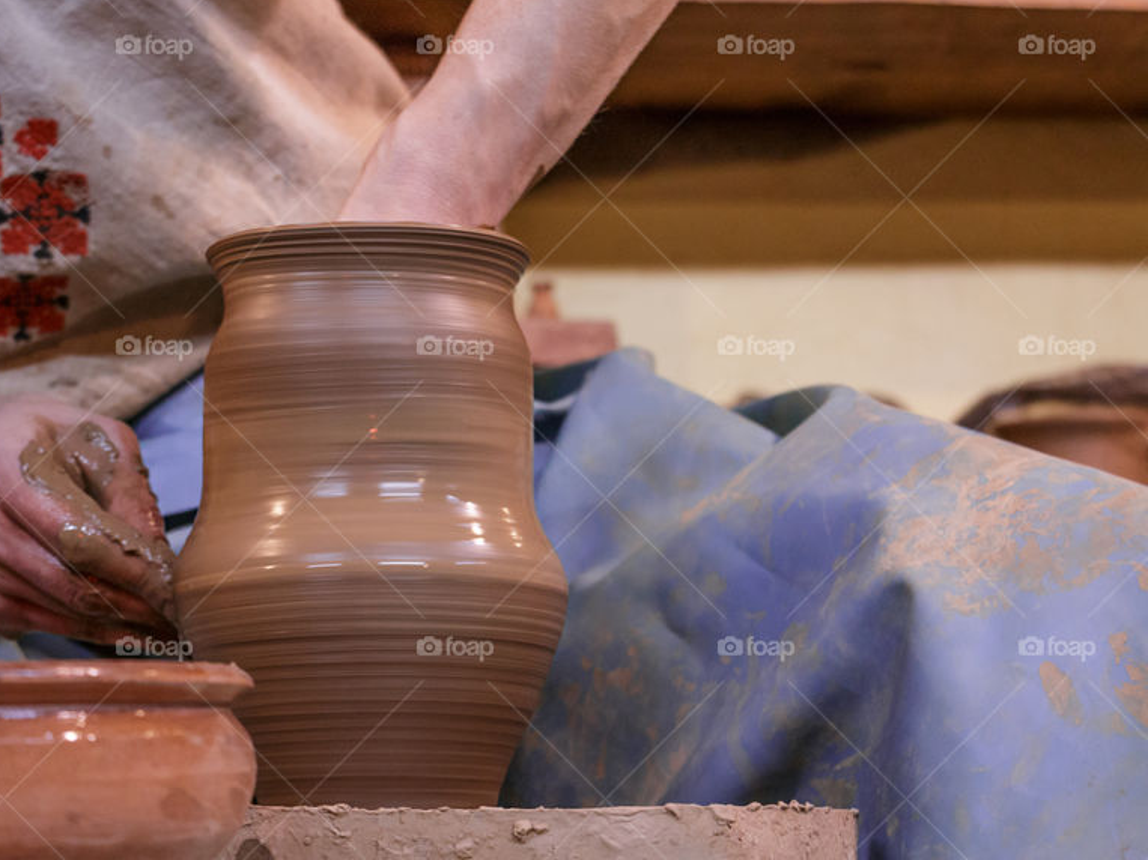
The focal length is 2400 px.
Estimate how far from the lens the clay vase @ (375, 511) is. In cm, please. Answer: 108.9 cm
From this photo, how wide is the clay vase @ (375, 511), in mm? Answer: 156 mm
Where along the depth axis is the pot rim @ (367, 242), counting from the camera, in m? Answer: 1.115 m
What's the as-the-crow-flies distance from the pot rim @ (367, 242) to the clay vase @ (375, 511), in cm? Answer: 12.6 cm
